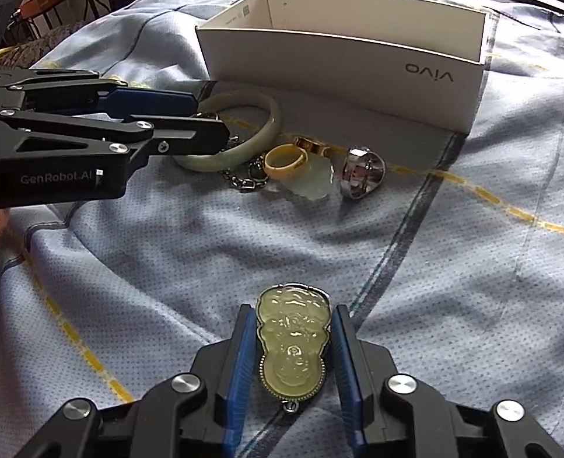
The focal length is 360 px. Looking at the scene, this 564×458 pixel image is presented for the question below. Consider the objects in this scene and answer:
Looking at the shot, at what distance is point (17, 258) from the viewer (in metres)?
0.17

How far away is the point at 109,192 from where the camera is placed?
117mm

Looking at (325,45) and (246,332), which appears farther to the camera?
(325,45)

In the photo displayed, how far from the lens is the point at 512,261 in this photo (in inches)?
5.12

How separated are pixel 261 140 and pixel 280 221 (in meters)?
0.05

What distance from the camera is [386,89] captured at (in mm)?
184

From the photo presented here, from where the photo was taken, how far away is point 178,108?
0.19m

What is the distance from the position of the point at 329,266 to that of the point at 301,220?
0.03 metres

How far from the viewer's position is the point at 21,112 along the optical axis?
11.2cm

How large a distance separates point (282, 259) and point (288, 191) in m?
0.04

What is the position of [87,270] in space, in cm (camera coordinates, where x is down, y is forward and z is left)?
(2.0, 15.7, 9.6)

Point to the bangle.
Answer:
[268,131]

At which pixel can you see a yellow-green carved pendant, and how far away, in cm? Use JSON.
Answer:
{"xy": [293, 343], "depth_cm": 12.0}

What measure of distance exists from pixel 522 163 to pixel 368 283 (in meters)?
0.11

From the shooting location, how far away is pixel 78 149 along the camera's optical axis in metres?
0.11

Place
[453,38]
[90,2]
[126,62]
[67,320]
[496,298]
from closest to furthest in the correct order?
[496,298], [67,320], [453,38], [126,62], [90,2]

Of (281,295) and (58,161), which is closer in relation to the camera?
(58,161)

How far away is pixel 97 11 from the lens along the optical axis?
1.71 metres

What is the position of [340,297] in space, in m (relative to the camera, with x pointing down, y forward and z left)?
(0.027, 0.135, -0.022)
